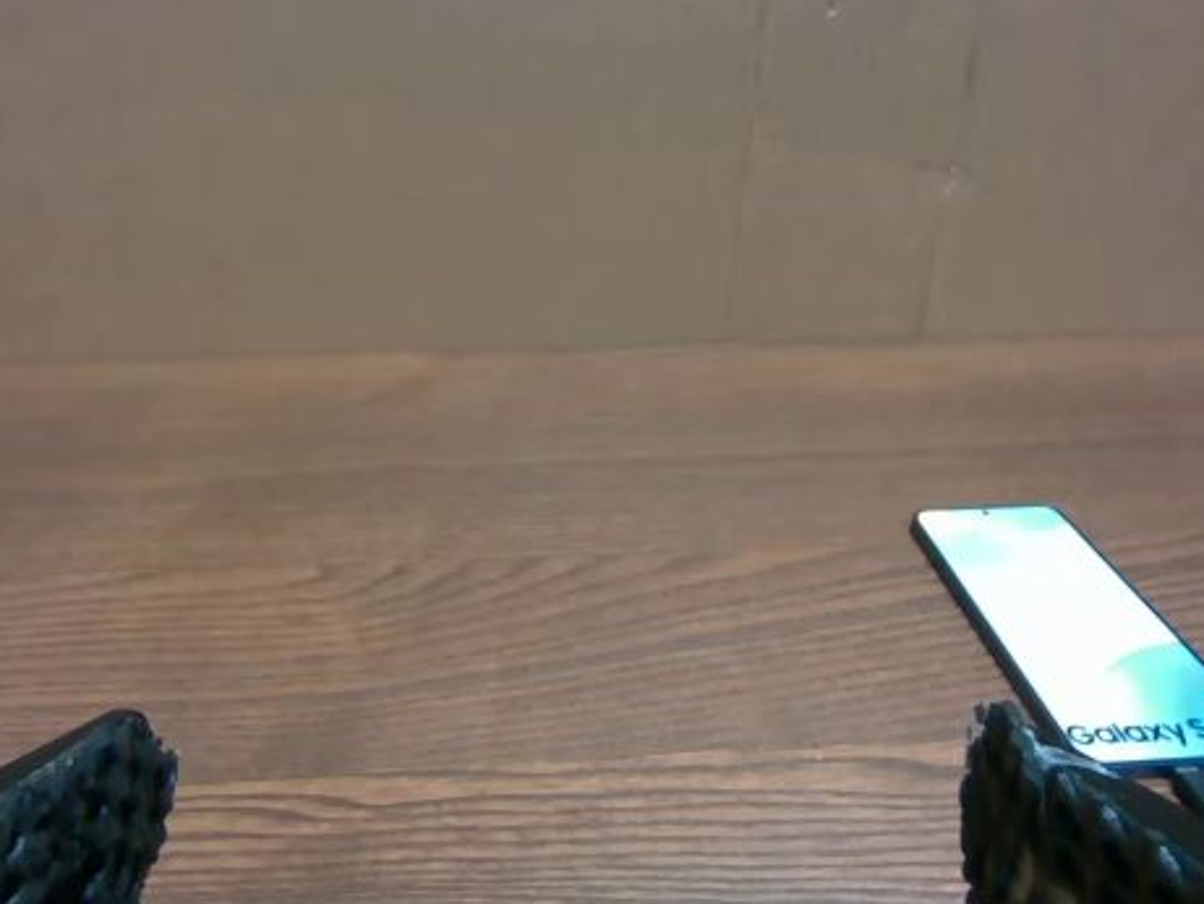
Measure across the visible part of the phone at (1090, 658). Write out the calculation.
True size: about 15.4 cm
Opposite edges: (947, 509), (1193, 765)
Size in the image = sqrt((1193 - 947)^2 + (765 - 509)^2) = 355 px
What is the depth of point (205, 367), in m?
0.60
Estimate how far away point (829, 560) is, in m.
0.40
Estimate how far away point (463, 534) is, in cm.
42.3
